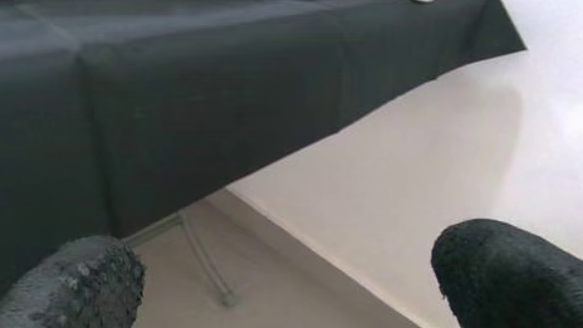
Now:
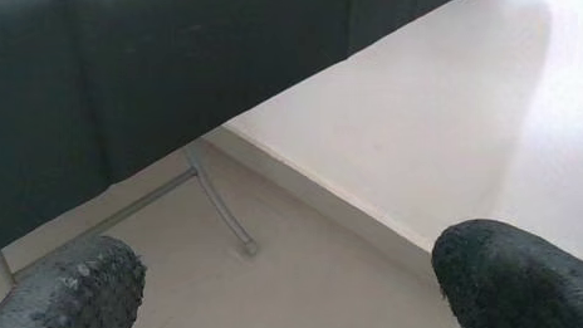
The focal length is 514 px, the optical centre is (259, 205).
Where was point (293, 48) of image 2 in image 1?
[282, 119]
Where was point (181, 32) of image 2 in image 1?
[182, 101]
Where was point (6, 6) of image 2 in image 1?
[30, 73]
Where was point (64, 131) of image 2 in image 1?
[68, 183]
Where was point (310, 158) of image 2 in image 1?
[293, 216]
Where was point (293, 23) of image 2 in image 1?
[283, 97]
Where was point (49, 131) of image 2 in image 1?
[54, 183]
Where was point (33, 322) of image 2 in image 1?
on the gripper
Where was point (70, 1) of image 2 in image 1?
[87, 71]
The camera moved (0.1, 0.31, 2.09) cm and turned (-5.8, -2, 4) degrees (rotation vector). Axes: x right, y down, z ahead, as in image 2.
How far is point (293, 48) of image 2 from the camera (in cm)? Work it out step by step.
Same point in image 1: (282, 119)
Lens distortion: small
With the camera's turn undone = (282, 119) rotated by (5.8, 2, -4) degrees = (293, 62)
Shift in y = 62 − 48 = 14 px
Pixels from centre = 62 − 205 = -143 px
Depth = (focal length × move down − pixels from centre × move ahead) / shift = (514 × 0.31 − (-143) × 2.09) / 14 = (159.34 − (-298.87)) / 14 = 458.21 / 14 = 32.7 cm
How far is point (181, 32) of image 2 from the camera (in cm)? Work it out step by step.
Same point in image 1: (182, 101)
Lens distortion: small
With the camera's turn undone = (182, 101) rotated by (5.8, 2, -4) degrees = (189, 51)
Shift in y = 51 − 32 = 19 px
Pixels from centre = 51 − 205 = -154 px
Depth = (focal length × move down − pixels from centre × move ahead) / shift = (514 × 0.31 − (-154) × 2.09) / 19 = (159.34 − (-321.86)) / 19 = 481.2 / 19 = 25.3 cm
